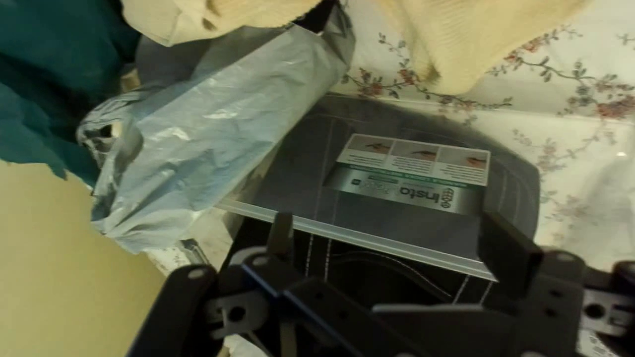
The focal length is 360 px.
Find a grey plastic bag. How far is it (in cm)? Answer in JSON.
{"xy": [206, 125], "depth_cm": 36.8}
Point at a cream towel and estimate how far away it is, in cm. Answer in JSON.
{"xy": [462, 33], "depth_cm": 39.9}
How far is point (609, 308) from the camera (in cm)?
11.2
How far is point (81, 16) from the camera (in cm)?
42.9
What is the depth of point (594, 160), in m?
0.450
